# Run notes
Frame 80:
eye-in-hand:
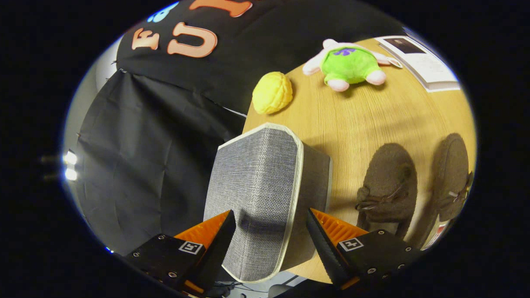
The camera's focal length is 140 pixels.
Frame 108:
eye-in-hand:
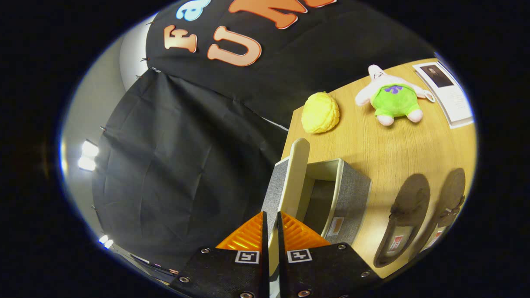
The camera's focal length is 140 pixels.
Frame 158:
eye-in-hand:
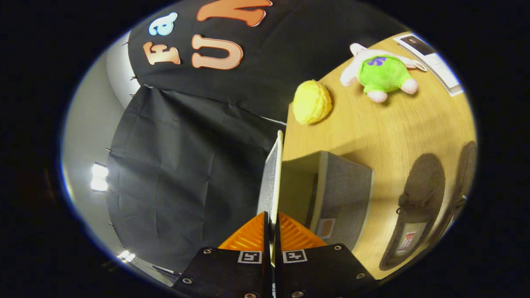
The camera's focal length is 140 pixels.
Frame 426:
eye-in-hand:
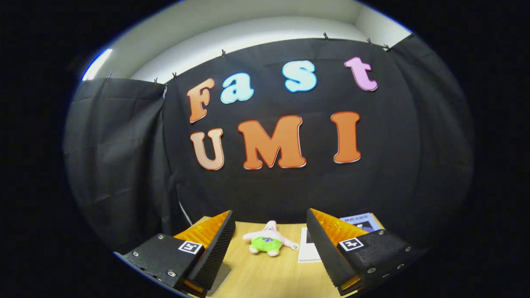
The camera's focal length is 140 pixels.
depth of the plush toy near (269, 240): 47.8 cm
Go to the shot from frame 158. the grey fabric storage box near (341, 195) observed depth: 18.0 cm
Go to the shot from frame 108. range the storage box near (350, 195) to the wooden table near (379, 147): 20.1 cm
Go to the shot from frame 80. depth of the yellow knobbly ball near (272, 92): 40.7 cm
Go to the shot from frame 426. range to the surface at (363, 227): 41.8 cm
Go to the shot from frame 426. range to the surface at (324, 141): 72.7 cm
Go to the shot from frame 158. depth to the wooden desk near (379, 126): 25.3 cm
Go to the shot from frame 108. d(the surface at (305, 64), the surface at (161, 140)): 103.2 cm
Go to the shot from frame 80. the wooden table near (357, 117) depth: 25.3 cm
